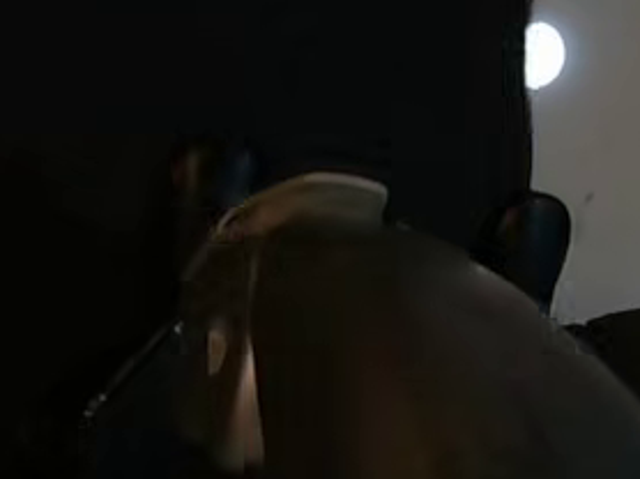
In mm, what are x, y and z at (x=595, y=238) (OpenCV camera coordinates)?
(212, -1, 695)

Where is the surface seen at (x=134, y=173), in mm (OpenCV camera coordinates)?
(-121, -43, 621)

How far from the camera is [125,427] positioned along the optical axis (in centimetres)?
9.0

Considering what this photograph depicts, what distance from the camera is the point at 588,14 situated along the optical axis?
658 mm

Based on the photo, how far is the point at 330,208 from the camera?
1.035ft

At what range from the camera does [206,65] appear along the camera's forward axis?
613 mm

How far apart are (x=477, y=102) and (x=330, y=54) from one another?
11.4cm

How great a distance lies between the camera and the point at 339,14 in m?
0.624

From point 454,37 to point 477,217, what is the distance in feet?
0.434

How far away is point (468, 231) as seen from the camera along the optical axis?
0.678 metres

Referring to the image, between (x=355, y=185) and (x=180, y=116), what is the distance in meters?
0.302

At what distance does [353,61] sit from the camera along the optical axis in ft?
2.075

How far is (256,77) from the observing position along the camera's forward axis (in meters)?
0.621

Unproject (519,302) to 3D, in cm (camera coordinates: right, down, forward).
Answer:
(4.2, 1.3, 18.9)

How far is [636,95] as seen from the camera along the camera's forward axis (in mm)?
678
